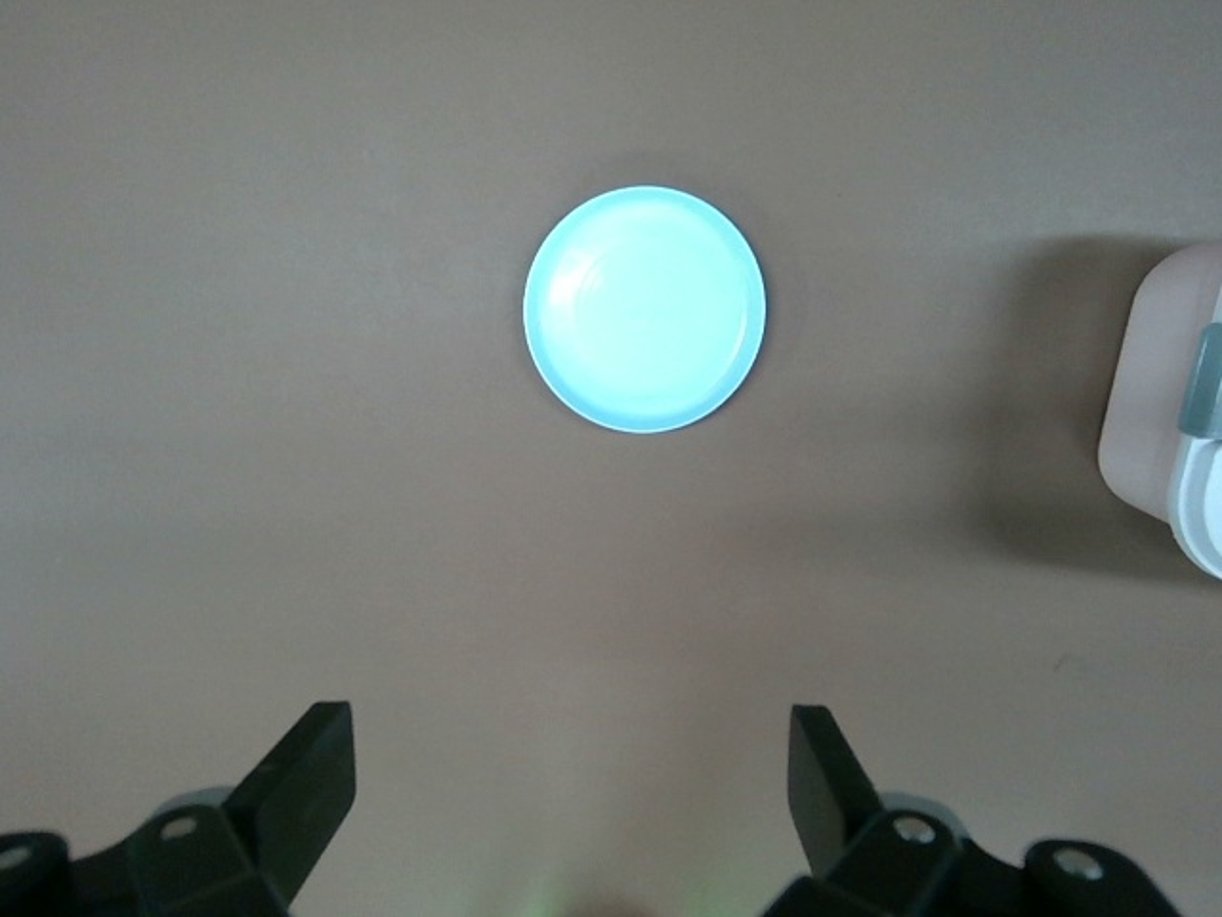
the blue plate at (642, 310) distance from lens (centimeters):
57.7
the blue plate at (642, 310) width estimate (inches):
7.3
